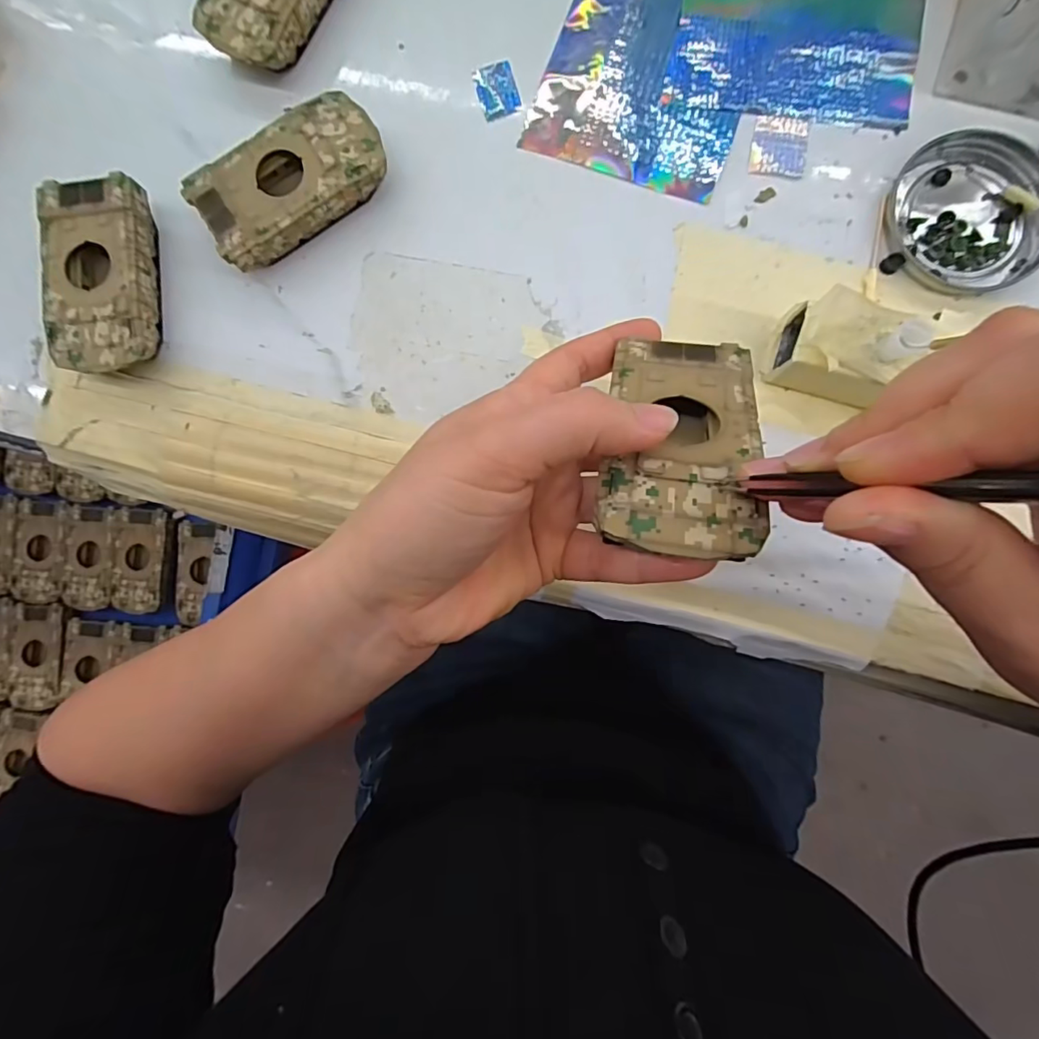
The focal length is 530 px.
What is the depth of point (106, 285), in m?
0.265
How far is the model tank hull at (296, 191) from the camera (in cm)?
27.5
